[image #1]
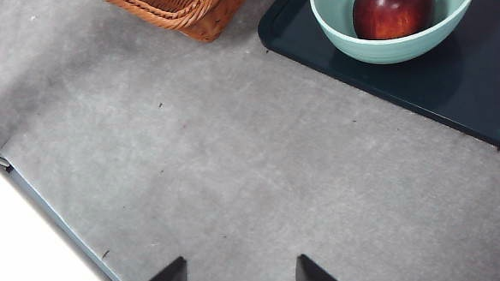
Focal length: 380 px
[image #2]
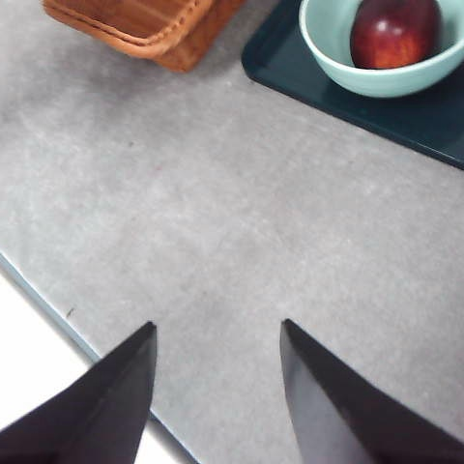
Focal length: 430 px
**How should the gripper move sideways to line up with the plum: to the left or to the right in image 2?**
right

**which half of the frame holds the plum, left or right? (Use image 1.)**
right

